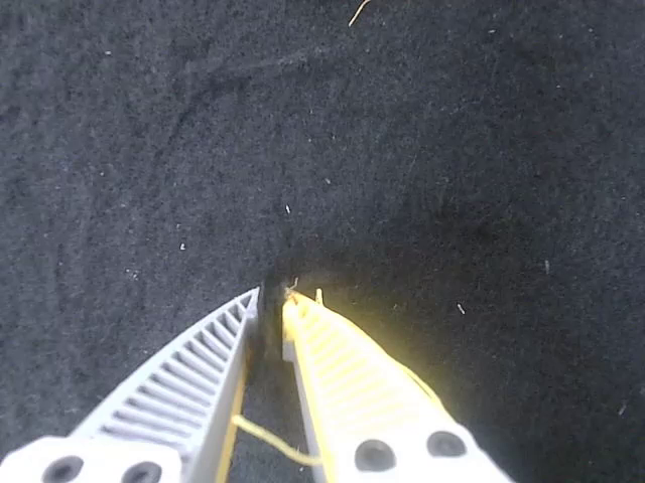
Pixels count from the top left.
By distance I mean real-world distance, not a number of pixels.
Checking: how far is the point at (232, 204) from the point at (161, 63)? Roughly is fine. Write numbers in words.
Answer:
fifty-four millimetres
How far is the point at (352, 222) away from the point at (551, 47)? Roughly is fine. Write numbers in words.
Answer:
eighty-seven millimetres
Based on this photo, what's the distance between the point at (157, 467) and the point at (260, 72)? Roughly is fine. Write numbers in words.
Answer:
one hundred twenty-one millimetres
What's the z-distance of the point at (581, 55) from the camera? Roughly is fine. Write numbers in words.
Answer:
one hundred forty-nine millimetres
